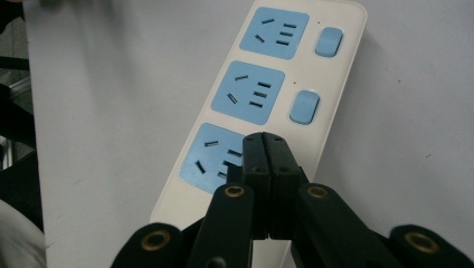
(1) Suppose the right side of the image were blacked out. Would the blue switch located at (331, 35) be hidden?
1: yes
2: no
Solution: 1
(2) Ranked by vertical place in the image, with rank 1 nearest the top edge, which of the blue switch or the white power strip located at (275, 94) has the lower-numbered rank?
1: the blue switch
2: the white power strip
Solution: 1
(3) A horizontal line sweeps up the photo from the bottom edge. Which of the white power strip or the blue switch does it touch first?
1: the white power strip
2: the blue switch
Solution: 1
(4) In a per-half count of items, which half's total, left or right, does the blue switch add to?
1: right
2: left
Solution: 1
